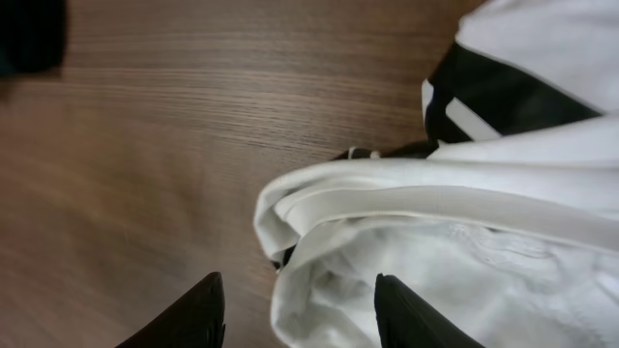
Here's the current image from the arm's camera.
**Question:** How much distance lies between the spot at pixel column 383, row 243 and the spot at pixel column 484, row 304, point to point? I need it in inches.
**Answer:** It comes to 2 inches.

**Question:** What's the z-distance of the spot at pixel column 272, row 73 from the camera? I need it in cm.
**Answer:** I'd estimate 20 centimetres.

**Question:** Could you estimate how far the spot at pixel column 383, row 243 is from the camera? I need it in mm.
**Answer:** 135 millimetres.

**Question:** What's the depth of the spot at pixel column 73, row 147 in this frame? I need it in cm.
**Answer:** Looks like 29 centimetres.

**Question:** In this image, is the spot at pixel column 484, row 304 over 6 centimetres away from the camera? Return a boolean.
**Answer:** true

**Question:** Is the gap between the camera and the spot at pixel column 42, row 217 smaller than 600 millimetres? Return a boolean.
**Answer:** true

